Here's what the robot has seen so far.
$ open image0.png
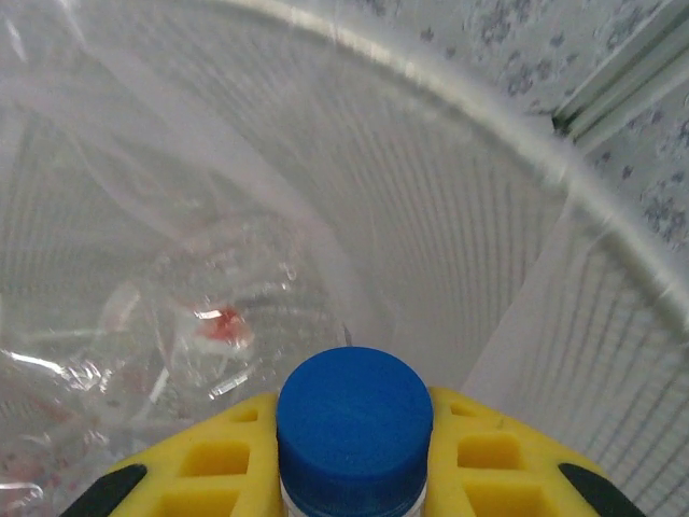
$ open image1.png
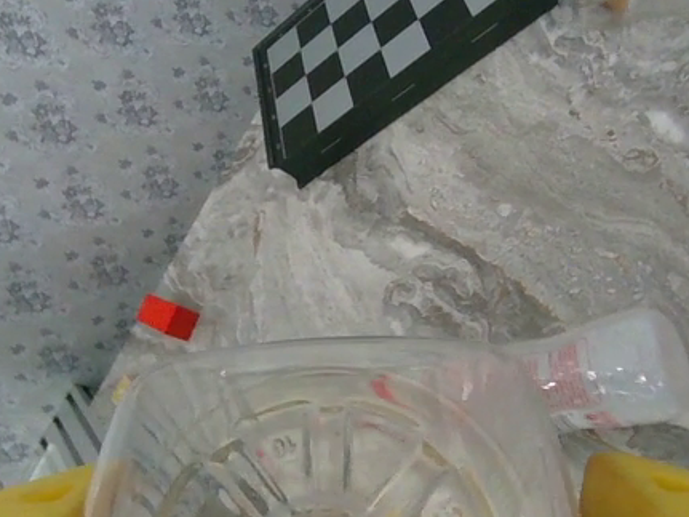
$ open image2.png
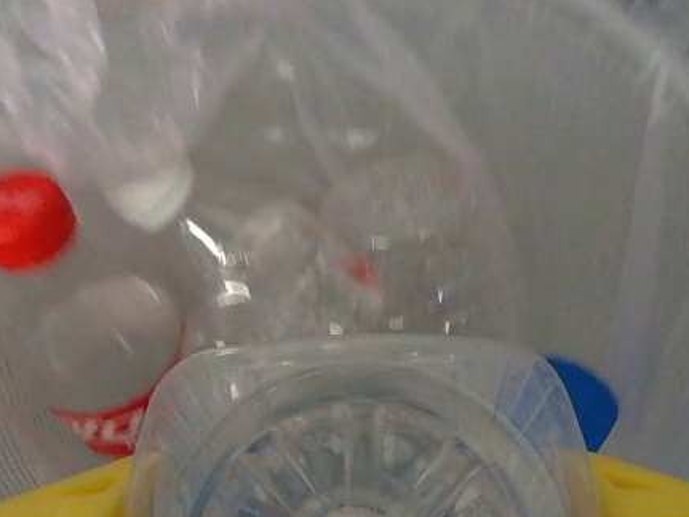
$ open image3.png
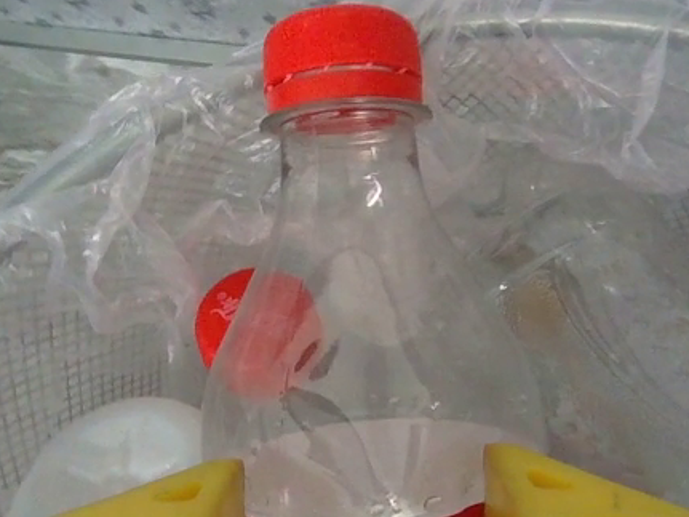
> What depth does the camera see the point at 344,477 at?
8.0 cm
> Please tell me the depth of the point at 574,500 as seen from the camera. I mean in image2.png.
8.2 cm
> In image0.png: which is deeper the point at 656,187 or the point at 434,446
the point at 656,187
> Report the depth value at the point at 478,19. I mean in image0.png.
32.5 cm
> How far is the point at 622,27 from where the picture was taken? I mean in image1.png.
43.0 cm
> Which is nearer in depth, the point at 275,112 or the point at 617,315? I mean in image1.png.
the point at 617,315
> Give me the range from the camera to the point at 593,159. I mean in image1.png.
40.8 cm
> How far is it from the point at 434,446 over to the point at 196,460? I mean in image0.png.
3.8 cm
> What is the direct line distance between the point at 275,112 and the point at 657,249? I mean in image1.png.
37.0 cm
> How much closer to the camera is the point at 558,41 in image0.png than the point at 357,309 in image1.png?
13.8 cm
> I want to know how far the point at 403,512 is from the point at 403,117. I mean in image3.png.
5.6 cm
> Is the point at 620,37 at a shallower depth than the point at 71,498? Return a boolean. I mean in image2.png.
false
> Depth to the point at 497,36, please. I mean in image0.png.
34.3 cm
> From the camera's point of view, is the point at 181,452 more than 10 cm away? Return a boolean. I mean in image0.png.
false
